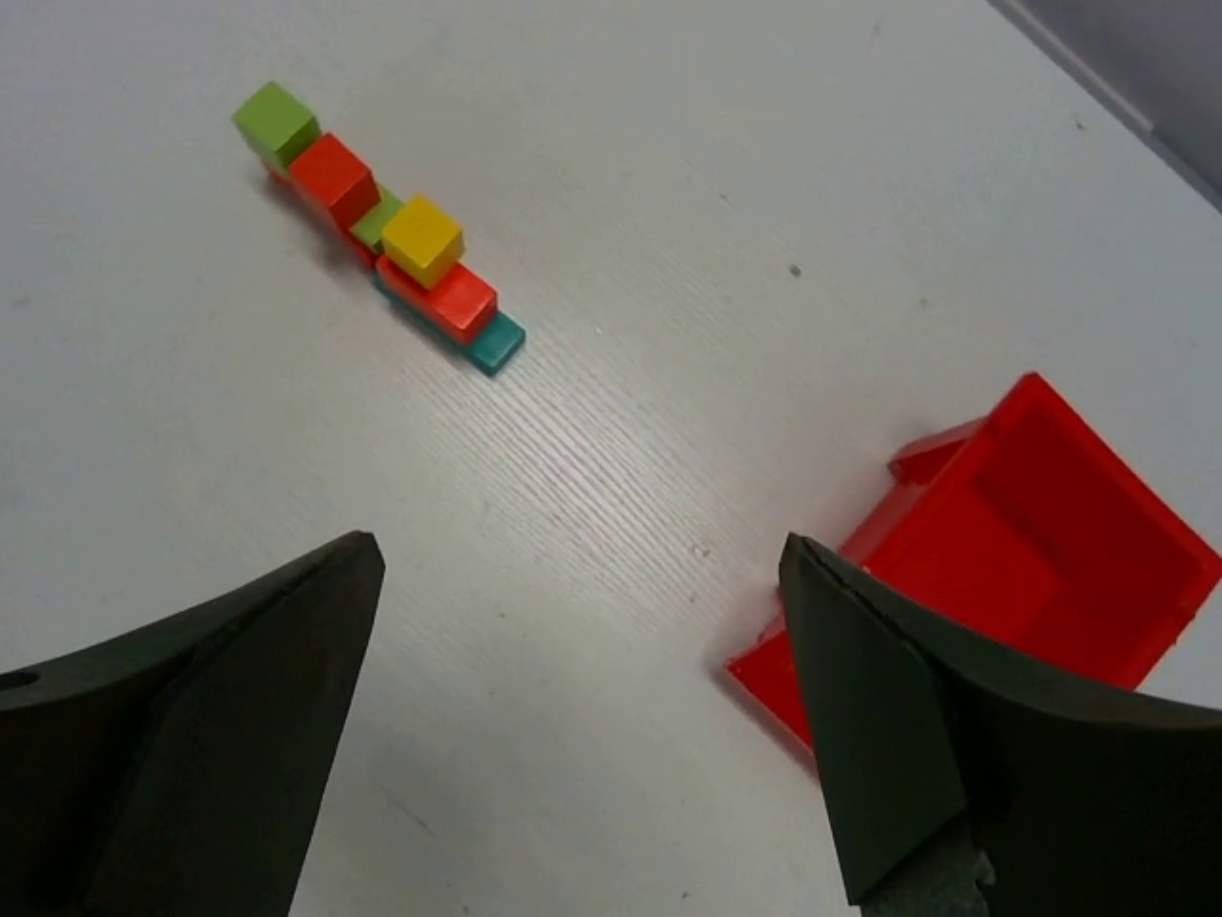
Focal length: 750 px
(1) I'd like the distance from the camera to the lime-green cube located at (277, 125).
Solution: About 31.9 cm.
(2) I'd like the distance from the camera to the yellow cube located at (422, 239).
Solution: About 31.0 cm.
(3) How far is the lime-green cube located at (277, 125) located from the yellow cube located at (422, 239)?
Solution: About 8.5 cm.
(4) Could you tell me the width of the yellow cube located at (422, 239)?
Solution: About 3.0 cm.
